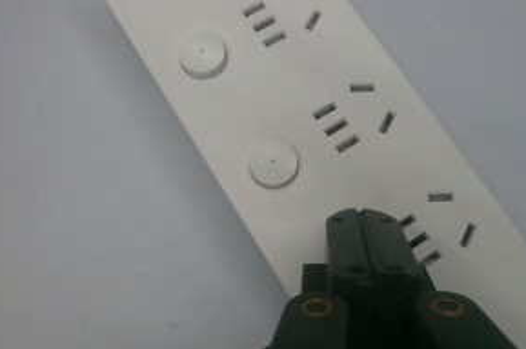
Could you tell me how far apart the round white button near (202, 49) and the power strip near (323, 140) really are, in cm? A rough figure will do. 5 cm
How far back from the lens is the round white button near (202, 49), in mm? 120 mm
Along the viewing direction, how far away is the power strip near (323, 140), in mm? 118 mm
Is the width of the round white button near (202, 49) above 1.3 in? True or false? false
